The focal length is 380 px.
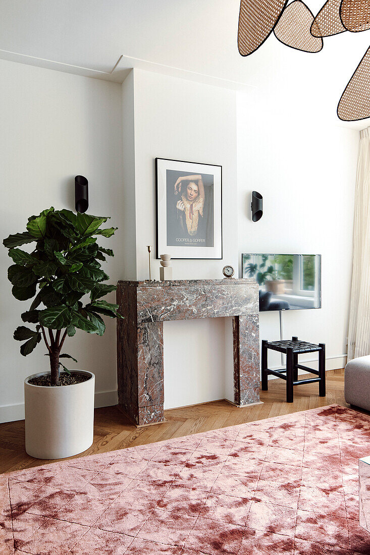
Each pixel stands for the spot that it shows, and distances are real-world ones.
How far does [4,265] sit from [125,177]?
1250mm

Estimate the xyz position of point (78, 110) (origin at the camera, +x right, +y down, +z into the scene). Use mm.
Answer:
(-910, -1433, 3271)

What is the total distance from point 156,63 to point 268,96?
4.10 feet

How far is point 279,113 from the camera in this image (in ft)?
13.6

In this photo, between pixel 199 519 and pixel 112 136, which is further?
pixel 112 136

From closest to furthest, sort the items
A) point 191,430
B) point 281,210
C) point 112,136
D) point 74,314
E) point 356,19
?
point 356,19, point 74,314, point 191,430, point 112,136, point 281,210

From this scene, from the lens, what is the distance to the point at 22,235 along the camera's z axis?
2.54 meters

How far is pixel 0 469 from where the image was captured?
2.29 meters

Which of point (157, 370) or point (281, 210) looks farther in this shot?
point (281, 210)

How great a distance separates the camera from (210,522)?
69.5 inches

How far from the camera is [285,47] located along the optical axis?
9.25 ft

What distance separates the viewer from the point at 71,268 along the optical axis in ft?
7.79

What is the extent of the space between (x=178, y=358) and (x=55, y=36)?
2684mm

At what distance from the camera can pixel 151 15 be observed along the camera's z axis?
2.48 meters

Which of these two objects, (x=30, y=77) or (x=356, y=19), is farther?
(x=30, y=77)

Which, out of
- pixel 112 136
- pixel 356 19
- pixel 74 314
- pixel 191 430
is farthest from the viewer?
pixel 112 136

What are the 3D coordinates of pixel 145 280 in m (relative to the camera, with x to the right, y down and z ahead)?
(-0.32, 0.02, 3.11)

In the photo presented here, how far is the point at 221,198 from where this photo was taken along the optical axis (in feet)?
11.6

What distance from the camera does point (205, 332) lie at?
3506 mm

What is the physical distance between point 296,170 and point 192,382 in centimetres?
260

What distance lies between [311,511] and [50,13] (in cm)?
326

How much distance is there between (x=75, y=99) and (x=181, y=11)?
125 centimetres

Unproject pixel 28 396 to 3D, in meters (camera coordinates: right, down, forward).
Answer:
(-1.02, 0.78, 2.49)
